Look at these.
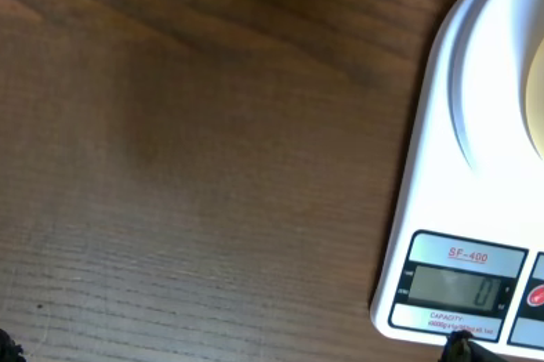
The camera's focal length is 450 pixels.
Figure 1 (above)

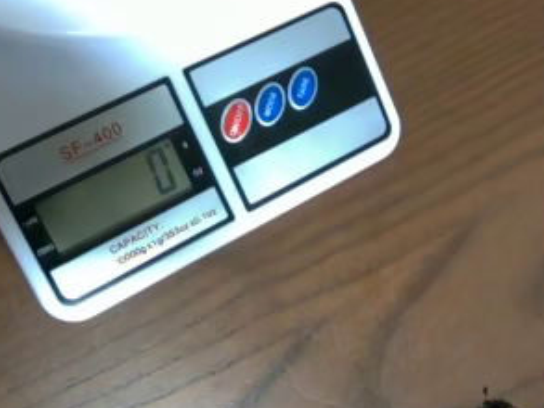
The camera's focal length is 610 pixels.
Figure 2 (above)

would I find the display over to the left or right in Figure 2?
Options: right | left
left

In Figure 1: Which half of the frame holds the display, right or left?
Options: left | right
right

